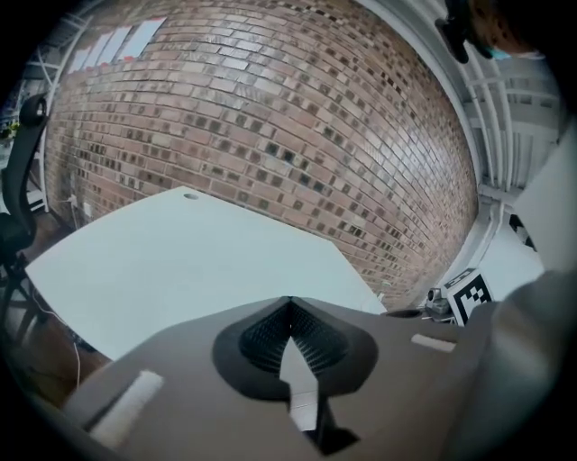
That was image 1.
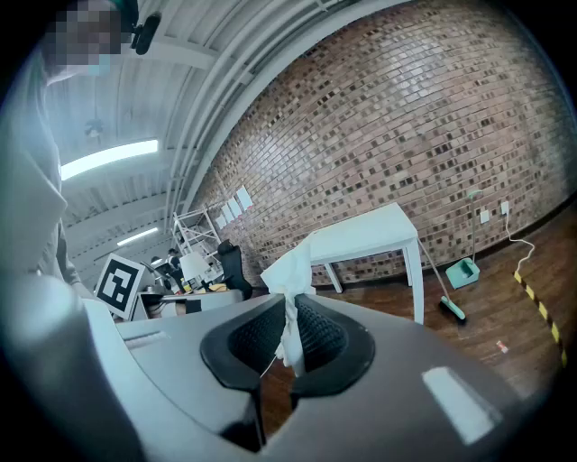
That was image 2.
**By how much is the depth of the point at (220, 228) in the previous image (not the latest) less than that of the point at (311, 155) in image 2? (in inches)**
29.5

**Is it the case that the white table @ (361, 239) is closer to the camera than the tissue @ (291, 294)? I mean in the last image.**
no

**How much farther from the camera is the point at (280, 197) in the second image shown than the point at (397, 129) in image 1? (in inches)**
36.0

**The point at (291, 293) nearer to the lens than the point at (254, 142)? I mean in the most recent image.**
yes

